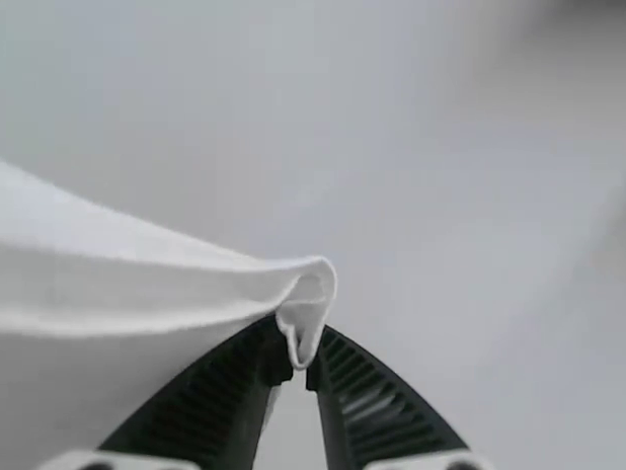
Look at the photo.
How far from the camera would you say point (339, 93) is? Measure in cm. 33.1 cm or so.
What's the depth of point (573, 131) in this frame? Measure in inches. Close to 14.3 in.
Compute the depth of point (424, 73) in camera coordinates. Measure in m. 0.356 m or so.
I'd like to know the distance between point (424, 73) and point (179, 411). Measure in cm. About 33.3 cm, straight-line.
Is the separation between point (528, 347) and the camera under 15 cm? no
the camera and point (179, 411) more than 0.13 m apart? no
